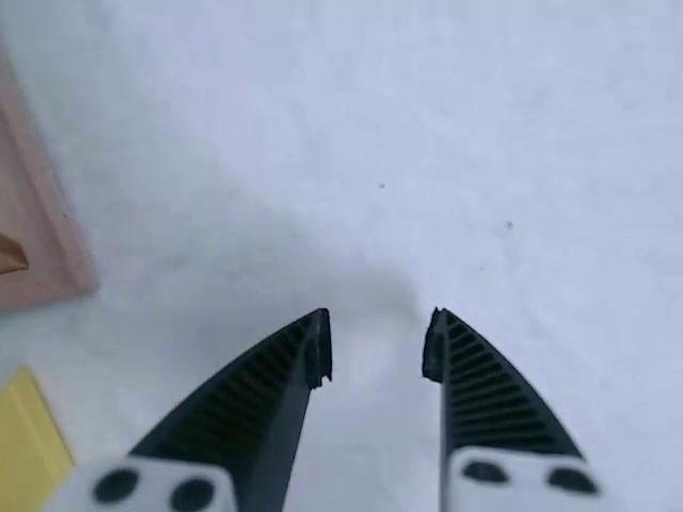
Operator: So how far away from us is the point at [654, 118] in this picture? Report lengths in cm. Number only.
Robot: 13.1
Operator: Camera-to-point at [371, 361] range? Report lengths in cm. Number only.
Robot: 14.8
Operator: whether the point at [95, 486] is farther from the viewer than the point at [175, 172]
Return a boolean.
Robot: false
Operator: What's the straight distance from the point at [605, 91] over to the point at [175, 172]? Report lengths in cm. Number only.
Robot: 11.6
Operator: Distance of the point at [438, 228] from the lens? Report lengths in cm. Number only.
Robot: 13.8
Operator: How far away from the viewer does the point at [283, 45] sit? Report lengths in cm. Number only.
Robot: 12.1
